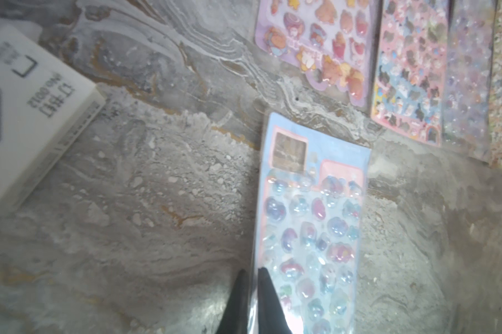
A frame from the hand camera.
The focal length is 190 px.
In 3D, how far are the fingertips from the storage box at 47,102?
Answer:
That's about 0.109 meters.
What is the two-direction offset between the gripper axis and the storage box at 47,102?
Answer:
The gripper should go 0.076 meters left and 0.078 meters up.
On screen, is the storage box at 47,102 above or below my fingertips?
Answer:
The storage box at 47,102 appears above the fingertips in the image.
